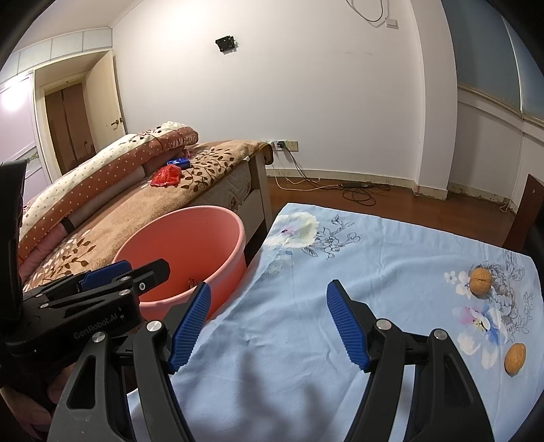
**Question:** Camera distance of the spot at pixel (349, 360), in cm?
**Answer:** 16.1 cm

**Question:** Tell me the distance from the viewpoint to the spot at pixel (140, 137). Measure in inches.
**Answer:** 23.5 in

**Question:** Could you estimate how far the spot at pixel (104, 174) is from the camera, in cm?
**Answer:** 46.5 cm

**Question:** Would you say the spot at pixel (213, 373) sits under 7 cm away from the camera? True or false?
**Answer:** false

